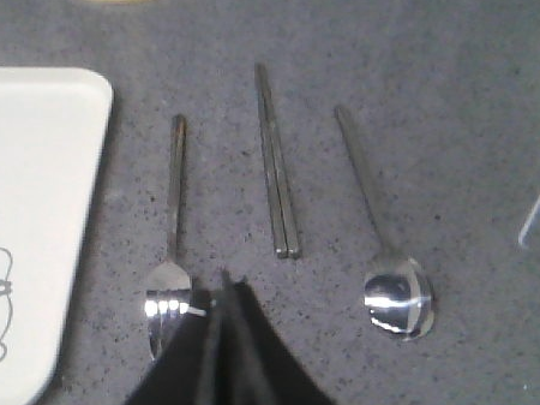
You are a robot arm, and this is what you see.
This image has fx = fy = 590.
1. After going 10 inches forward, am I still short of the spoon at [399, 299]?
No
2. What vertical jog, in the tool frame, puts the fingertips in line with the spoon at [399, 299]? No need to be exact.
The up/down move of the end effector in its own frame that lines it up with the spoon at [399, 299] is 4 inches down.
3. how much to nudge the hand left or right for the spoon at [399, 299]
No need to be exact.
4 inches right to line up with the spoon at [399, 299].
